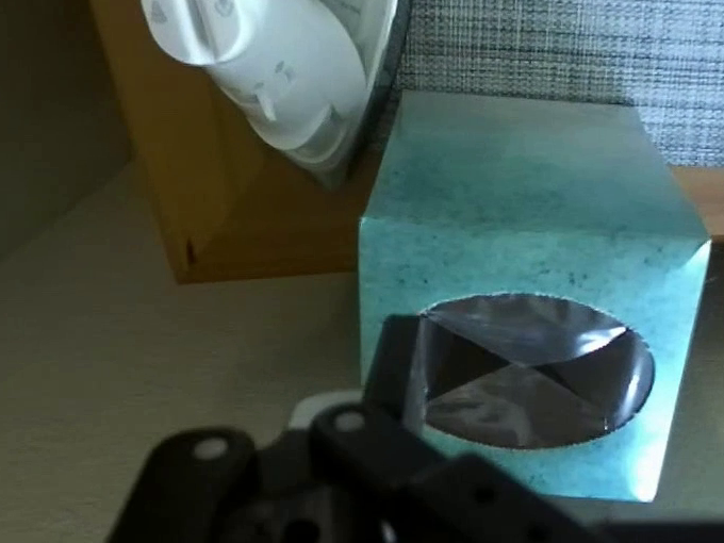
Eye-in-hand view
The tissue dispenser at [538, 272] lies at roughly 23.9 cm from the camera.
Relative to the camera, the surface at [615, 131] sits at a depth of 30.0 cm.
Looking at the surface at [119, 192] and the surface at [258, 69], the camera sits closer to the surface at [258, 69].
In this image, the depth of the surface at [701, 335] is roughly 41.0 cm.
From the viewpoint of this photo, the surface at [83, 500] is 40.3 cm away.
